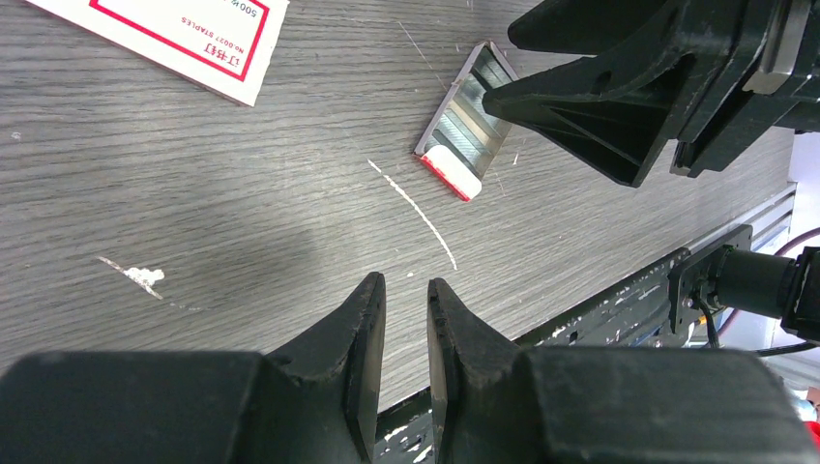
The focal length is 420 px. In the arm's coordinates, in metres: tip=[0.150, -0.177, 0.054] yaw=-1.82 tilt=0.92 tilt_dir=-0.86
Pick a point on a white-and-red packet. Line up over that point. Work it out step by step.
White-and-red packet: pixel (209, 38)
Going straight down, the gripper lands at: (341, 261)
Gap right in the picture ≈ -0.052 m
Gap up in the picture ≈ 0.081 m
Picture right, in the arm's axes = (cos(yaw), sin(yaw)) = (cos(-1.82), sin(-1.82)) = (-0.247, -0.969)
Picture up, in the arm's axes = (-sin(yaw), cos(yaw)) = (0.969, -0.247)
Move = gap right × picture right + gap up × picture up = -0.052 × (-0.247, -0.969) + 0.081 × (0.969, -0.247) = (0.091, 0.030) m
Target = tip + move = (0.150, -0.177) + (0.091, 0.030) = (0.241, -0.147) m
Length of the move = √(0.091² + 0.030²) = 0.096 m
Lined up to begin with (within 0.02 m)? 0.096 ≥ 0.02, so no
